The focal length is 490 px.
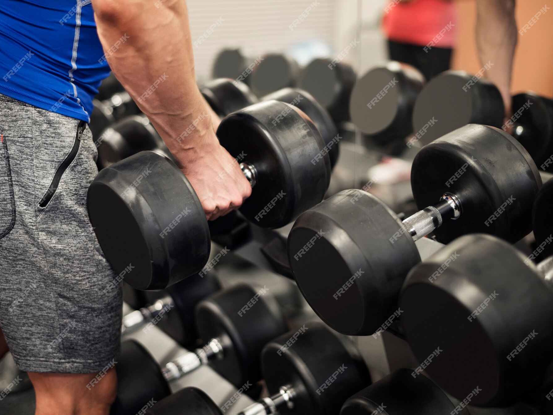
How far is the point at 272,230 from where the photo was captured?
1185 mm

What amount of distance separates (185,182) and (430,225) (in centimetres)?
45

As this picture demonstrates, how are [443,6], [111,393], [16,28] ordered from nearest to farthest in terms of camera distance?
[16,28]
[111,393]
[443,6]

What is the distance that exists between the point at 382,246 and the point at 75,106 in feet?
1.98

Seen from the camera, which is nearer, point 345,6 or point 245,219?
point 245,219

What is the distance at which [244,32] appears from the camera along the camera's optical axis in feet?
12.6

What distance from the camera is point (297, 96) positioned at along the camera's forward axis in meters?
1.19

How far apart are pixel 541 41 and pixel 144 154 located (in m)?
1.45

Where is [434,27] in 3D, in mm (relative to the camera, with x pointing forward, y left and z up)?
(2272, -737, 837)

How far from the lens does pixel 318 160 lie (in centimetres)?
99

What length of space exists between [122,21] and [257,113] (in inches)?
13.5

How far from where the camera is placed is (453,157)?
852 mm

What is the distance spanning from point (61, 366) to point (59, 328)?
69mm

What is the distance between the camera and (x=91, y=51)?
0.90m

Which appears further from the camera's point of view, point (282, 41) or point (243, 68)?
point (282, 41)

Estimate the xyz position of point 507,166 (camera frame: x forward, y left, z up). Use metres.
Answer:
(0.85, -0.40, 0.07)

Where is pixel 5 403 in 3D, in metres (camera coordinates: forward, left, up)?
(1.42, 0.80, -0.58)

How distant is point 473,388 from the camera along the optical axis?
2.06 ft

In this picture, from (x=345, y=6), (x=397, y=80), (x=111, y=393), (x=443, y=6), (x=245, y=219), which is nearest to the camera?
(x=111, y=393)

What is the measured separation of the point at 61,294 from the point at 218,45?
127 inches

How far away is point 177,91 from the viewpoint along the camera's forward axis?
31.6 inches

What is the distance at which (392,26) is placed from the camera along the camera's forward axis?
240cm
